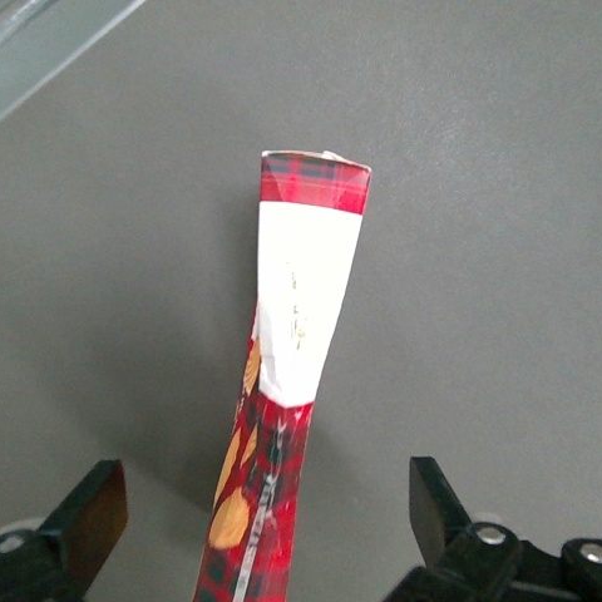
The TCP reaches the box at (x=302, y=289) after a tool-frame translation of 1.3 centimeters right, 5.6 centimeters up and 2.1 centimeters forward.
